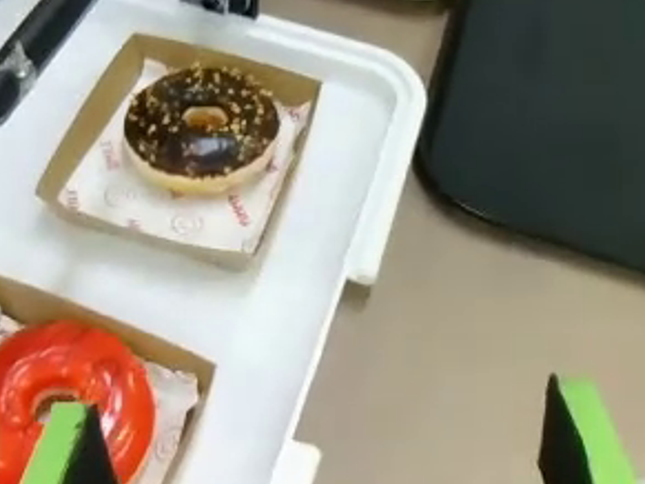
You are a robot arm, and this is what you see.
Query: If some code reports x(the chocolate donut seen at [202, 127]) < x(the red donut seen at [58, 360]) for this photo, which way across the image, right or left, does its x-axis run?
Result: Left.
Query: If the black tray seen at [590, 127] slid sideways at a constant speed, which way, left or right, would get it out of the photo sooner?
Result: Right.
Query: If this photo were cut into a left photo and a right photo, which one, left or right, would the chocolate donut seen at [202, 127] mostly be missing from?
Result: Right.
